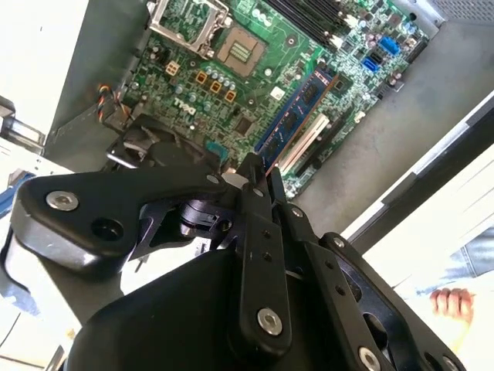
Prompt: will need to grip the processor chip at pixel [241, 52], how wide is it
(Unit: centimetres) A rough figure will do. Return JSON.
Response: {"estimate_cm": 4}

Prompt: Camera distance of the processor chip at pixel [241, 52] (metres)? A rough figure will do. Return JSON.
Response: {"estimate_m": 0.32}

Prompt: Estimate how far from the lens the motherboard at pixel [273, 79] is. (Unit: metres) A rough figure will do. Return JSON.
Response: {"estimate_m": 0.33}

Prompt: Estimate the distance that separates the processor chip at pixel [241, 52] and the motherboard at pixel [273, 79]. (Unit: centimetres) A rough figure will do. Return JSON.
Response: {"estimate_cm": 4}

